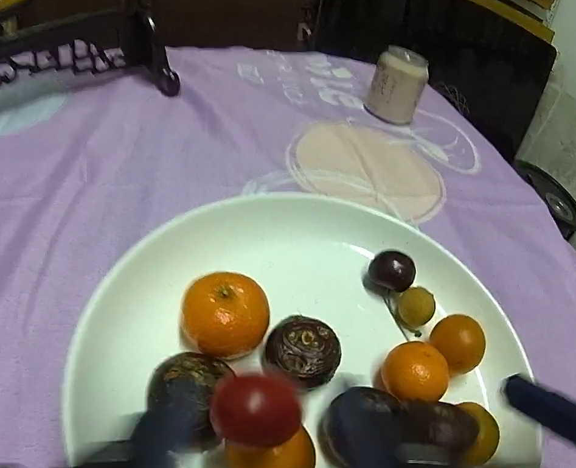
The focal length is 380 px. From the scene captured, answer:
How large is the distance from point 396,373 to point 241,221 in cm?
12.7

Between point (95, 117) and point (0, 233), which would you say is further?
point (95, 117)

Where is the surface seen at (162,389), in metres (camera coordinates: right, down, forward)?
(-0.053, 0.065, 0.142)

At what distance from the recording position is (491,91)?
1172 mm

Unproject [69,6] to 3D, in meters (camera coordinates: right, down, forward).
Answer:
(-0.578, -0.660, 0.766)

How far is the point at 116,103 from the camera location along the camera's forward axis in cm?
36.9

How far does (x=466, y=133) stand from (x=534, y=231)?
0.195 m

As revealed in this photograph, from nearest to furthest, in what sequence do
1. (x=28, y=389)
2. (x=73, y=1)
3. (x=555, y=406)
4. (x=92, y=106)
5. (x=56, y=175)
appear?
(x=555, y=406) < (x=28, y=389) < (x=56, y=175) < (x=92, y=106) < (x=73, y=1)

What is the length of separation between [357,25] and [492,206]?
0.865 meters

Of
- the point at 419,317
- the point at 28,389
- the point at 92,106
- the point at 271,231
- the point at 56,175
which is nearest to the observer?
the point at 28,389

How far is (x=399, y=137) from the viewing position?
422 millimetres

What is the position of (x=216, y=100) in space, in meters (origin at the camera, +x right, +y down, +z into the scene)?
(-0.077, -0.153, 0.399)

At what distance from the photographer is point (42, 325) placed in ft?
0.578

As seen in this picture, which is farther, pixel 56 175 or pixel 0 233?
pixel 56 175

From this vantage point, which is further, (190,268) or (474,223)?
(474,223)

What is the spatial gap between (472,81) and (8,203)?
53.36 inches

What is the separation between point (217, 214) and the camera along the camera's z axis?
0.733 ft

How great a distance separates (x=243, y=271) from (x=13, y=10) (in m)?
0.365

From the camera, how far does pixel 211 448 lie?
5.87 inches

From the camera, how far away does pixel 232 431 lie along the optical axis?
9.9cm

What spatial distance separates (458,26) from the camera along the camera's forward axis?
0.993m

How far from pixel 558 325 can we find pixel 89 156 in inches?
17.22

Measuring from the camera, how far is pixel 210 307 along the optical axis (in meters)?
0.169
